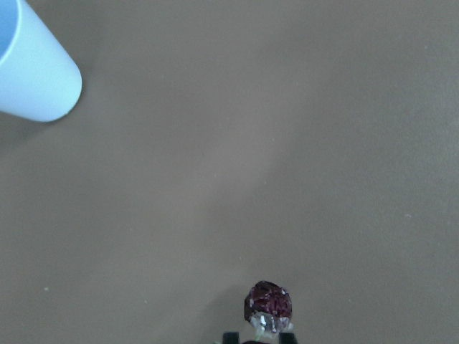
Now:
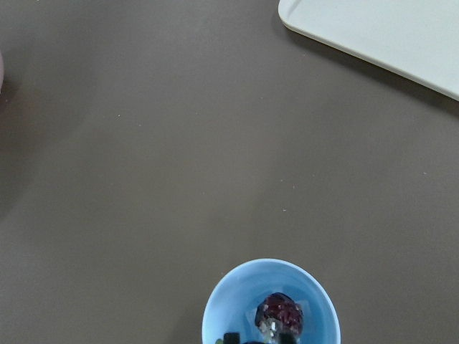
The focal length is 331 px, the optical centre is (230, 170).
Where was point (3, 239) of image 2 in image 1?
out of view
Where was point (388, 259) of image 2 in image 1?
[160, 47]
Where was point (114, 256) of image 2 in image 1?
out of view
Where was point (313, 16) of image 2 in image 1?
out of view
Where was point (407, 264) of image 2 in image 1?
[174, 53]
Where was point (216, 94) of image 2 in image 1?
out of view
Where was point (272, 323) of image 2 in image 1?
moved
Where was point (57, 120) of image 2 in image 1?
out of view
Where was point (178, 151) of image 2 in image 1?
out of view
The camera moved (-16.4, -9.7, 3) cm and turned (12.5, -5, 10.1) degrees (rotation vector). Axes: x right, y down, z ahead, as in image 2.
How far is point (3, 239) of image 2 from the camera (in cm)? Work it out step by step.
Match in image 1: out of view, so can't triangulate
Depth: about 35.5 cm
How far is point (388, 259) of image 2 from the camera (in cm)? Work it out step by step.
Match in image 1: (160, 47)
Lens distortion: small
Without the rotation = (160, 47) rotated by (-12.5, 5, -10.1) degrees = (179, 136)
Shift in x = 179 - 388 = -209 px
Pixels from centre = 179 - 230 = -51 px
Depth = (focal length * move right - pixels from centre * move ahead) / shift = (331 * (-16.4) - (-51) * 3) / (-209) = (-5428.4 - (-153)) / (-209) = -5275.4 / (-209) = 25.2 cm
